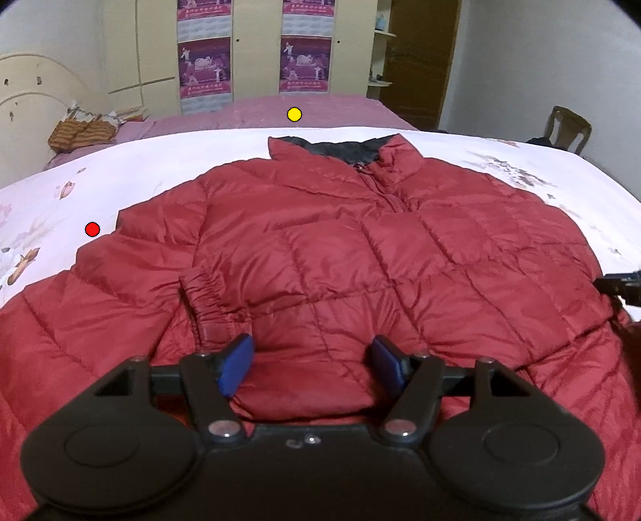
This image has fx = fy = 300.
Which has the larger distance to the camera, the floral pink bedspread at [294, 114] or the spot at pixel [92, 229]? The floral pink bedspread at [294, 114]
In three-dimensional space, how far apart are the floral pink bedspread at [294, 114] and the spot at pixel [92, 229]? 134.4cm
